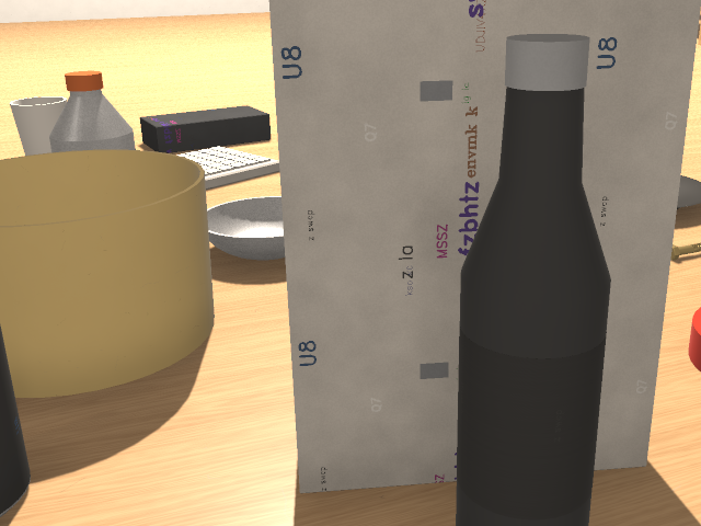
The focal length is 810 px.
nearer of the box @ [205, 128] and point [593, 60]:
Point [593, 60].
distance the box @ [205, 128] to point [278, 522]:
0.853 m.
distance camera to point [634, 167]:
0.372 m.
the bottle @ [533, 307] depth estimate:
0.302 m.
spatial distance point [121, 129] to the bottle @ [533, 307]:
0.503 m.
line length point [122, 60] to point [295, 224]:
1.984 m.
point [121, 129] behind point [607, 407] (depth):
0.292 m.
point [634, 167] / point [607, 407] distance:
0.127 m.
